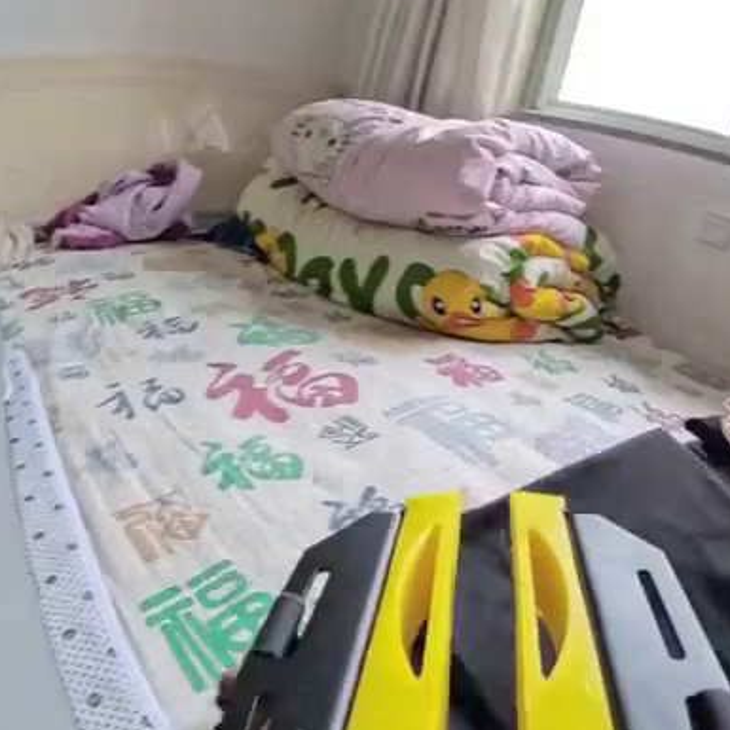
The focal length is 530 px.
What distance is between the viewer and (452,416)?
32.65 inches

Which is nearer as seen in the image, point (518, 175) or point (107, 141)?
point (518, 175)

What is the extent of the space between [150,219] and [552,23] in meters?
1.64

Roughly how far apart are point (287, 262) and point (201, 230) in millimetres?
606

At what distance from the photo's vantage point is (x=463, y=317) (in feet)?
3.87

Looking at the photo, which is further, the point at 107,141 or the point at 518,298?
the point at 107,141

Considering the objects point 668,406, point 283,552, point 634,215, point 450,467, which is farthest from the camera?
point 634,215

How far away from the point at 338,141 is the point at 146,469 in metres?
1.15

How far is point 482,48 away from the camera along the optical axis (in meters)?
1.73

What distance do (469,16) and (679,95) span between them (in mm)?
793

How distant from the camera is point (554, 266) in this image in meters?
1.25

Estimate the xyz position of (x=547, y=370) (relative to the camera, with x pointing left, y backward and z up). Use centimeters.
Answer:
(-38.5, -109.7, -0.4)

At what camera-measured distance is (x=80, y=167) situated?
1961 mm

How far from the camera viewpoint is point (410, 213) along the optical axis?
4.122 feet

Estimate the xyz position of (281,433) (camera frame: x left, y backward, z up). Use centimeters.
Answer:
(11.4, -72.4, -8.9)

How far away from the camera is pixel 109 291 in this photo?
1298 millimetres

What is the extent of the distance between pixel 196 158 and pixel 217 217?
14.37 inches

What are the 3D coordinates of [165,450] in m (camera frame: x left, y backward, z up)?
(0.254, -0.658, -0.097)

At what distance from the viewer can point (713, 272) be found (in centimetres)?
135.0

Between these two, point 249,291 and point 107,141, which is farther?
point 107,141

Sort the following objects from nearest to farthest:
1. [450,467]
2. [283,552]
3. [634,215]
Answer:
[283,552] → [450,467] → [634,215]

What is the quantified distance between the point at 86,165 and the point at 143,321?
51.22 inches

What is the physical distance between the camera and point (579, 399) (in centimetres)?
96.6
